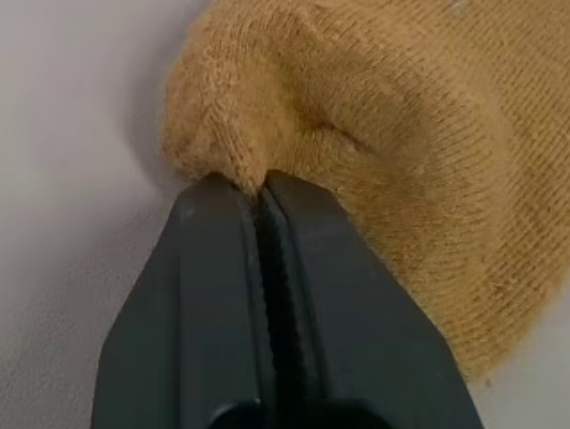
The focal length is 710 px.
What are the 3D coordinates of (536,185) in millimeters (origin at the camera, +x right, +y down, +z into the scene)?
(38, -5, 115)

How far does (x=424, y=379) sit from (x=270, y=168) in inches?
1.52

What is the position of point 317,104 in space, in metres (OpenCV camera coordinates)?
(0.005, -0.016, 0.106)

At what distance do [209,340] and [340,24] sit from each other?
0.186 feet

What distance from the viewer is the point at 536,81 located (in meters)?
0.129

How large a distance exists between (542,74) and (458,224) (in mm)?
47

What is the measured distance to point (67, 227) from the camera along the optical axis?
0.303 ft

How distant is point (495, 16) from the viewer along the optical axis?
134 millimetres

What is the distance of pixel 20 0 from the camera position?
0.348 feet

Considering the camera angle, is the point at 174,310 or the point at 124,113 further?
the point at 124,113

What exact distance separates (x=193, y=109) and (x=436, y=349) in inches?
1.85

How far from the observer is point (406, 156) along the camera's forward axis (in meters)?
0.101

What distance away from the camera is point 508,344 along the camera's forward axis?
10.3 cm

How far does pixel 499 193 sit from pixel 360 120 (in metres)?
0.022

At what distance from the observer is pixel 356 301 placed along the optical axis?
7.1 cm

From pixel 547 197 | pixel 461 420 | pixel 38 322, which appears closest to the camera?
pixel 461 420

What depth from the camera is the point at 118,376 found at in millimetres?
62

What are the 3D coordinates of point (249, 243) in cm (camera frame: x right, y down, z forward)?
(-0.4, 0.3, 7.6)

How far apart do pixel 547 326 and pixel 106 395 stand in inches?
2.88

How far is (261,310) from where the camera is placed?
70 millimetres

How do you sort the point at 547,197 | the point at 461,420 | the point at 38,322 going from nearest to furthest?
the point at 461,420, the point at 38,322, the point at 547,197

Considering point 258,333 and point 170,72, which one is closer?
point 258,333

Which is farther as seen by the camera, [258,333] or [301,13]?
[301,13]
